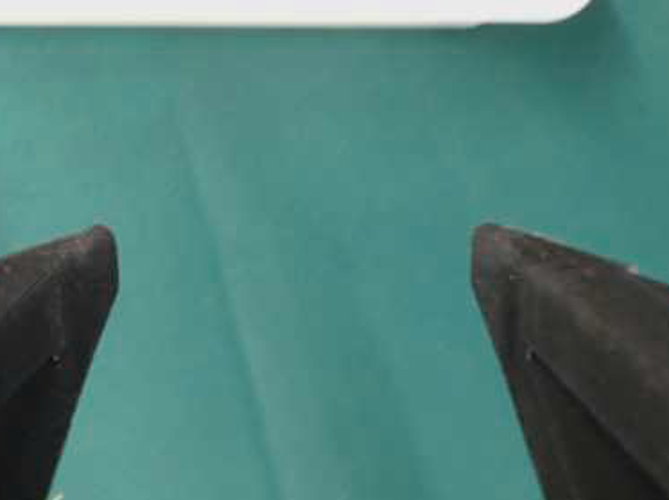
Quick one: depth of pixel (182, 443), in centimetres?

About 28.3 centimetres.

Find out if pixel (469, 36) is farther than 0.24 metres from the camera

Yes.

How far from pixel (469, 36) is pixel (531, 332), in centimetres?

About 25.6 centimetres.

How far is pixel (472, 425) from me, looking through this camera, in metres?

About 0.315 metres.

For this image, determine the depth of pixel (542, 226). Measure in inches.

About 14.0 inches.

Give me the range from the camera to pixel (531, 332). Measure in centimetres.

About 13.8 centimetres.

